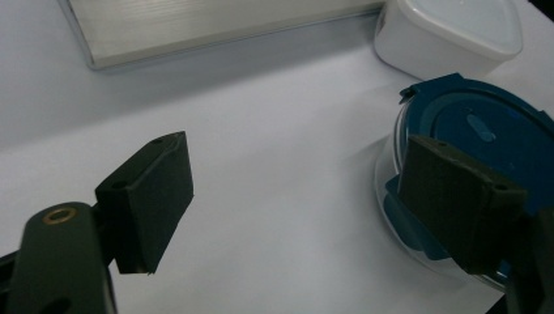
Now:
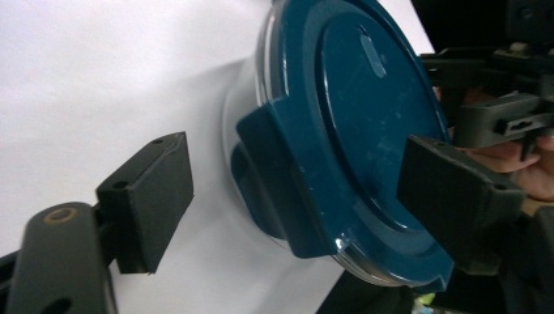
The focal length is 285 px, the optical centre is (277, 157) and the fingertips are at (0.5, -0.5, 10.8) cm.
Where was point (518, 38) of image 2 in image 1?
out of view
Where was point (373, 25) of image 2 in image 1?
[487, 105]
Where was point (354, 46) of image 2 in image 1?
[461, 123]
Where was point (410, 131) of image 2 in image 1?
[525, 179]
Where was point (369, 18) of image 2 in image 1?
[485, 101]
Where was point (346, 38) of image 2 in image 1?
[454, 119]
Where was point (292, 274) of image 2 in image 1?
[441, 291]
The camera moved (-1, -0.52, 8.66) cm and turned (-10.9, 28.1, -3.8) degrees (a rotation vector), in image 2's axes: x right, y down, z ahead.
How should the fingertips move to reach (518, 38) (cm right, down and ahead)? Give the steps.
Same point in image 1: out of view, so can't triangulate
Depth by eye ≈ 20.7 cm
Right of the camera ≈ 17.7 cm
Down from the camera ≈ -8.7 cm
Offset = (right, down, depth) - fingertips = (17.7, -8.7, 20.7) - (0.5, -0.5, 10.8) = (17.2, -8.2, 9.9) cm
Between the fingers? no
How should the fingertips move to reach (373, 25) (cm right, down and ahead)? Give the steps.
Same point in image 1: (487, 105)
Lens distortion: small
Without the rotation = (487, 105) rotated by (10.9, -28.1, 3.8) degrees = (327, 70)
Shift in x = 327 - 373 = -46 px
Pixels from centre = 327 - 277 = 50 px
Depth = (focal length · move right - pixels from centre · move ahead) / shift = (285 · (-1) - 50 · 8.66) / (-46) = (-285 - 433) / (-46) = -718 / (-46) = 15.6 cm
Right of the camera = (x - centre x) · depth / focal length = (373 - 277) · 15.6 / 285 = 5.3 cm
Down from the camera = (y - centre y) · depth / focal length = (25 - 157) · 15.6 / 285 = -7.2 cm
Offset = (right, down, depth) - fingertips = (5.3, -7.2, 15.6) - (0.5, -0.5, 10.8) = (4.8, -6.7, 4.8) cm
Between the fingers? no
